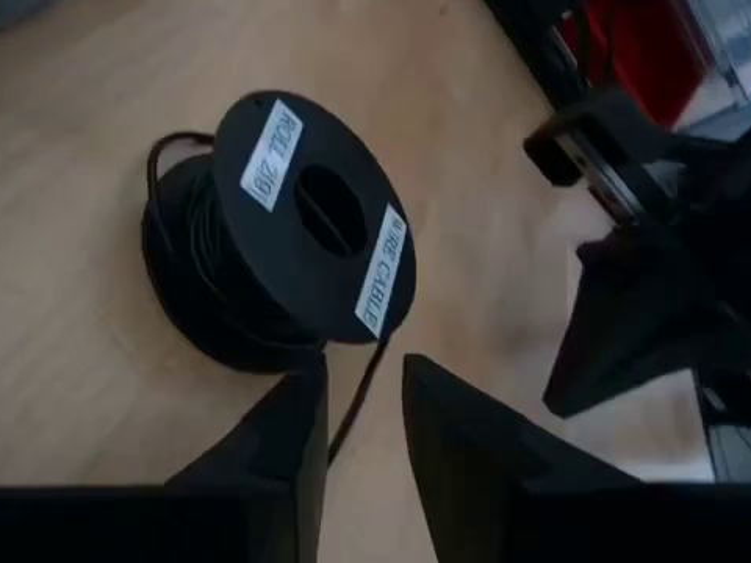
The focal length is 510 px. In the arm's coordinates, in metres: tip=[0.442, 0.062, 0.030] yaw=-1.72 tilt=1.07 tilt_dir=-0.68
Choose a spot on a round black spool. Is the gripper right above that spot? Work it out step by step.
Round black spool: pixel (260, 344)
Spot straight below the gripper: (295, 398)
Error right in the image: about -0.014 m
Error up in the image: about 0.009 m
Image right, in the arm's axes = (cos(yaw), sin(yaw)) = (cos(-1.72), sin(-1.72)) = (-0.149, -0.989)
Image up, in the arm's axes = (-sin(yaw), cos(yaw)) = (0.989, -0.149)
Move = error right * image right + error up * image up = -0.014 * (-0.149, -0.989) + 0.009 * (0.989, -0.149) = (0.011, 0.013) m
Goal = tip + move = (0.442, 0.062) + (0.011, 0.013) = (0.453, 0.075) m
Distance to move = sqrt(0.011^2 + 0.013^2) = 0.017 m
Lined up (within 0.02 m)? 0.017 < 0.02, so yes
